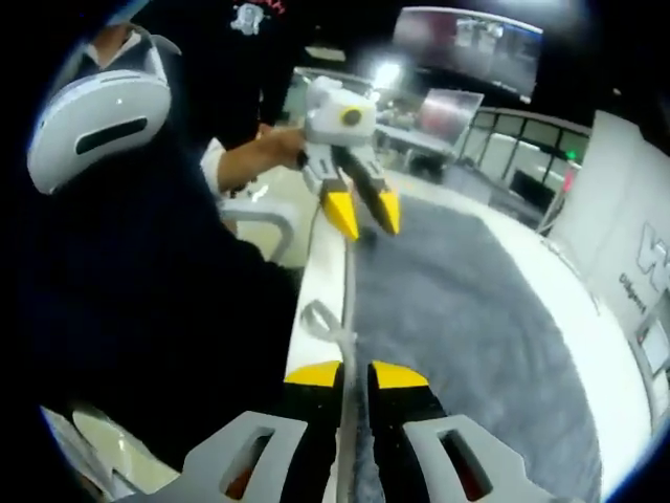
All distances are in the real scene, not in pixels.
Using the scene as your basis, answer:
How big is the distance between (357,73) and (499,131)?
3.397m

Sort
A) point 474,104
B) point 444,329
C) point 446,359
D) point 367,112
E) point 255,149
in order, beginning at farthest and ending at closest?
point 474,104, point 255,149, point 367,112, point 444,329, point 446,359

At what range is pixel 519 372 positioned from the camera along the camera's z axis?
0.147 meters

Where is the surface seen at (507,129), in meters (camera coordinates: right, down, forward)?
(3.331, -2.745, 3.151)

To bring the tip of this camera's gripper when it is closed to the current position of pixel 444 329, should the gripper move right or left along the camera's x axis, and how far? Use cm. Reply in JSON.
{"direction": "right", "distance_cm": 7.3}

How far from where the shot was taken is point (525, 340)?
0.605ft

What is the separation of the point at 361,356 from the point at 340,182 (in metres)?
0.160

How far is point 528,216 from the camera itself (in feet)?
6.264

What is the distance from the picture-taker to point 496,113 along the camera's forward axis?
3.352m

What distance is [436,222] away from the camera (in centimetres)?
37.1

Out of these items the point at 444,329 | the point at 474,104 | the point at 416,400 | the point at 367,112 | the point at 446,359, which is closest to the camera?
the point at 416,400

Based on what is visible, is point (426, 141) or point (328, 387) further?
point (426, 141)

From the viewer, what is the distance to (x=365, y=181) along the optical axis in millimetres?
238

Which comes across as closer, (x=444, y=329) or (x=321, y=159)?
(x=444, y=329)

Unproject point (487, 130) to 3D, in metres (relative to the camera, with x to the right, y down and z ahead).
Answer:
(3.219, -3.007, 3.747)

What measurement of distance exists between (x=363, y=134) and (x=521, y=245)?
1.786ft

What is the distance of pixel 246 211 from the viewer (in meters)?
0.406

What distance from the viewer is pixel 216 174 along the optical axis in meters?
0.310

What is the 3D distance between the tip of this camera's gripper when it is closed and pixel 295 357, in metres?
0.046

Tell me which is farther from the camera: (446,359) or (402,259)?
(402,259)

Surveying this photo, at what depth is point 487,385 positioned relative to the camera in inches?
5.27

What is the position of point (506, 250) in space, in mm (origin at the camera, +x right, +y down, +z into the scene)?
(332, -20, 382)

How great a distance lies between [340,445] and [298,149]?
0.983 ft

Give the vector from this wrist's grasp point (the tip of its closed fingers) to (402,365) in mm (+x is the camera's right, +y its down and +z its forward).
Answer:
(27, 17, 12)

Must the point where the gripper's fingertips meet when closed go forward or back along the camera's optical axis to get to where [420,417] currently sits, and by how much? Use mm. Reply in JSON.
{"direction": "back", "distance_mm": 69}

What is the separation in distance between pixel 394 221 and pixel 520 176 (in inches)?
152.39

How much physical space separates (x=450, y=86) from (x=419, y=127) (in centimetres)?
488.2
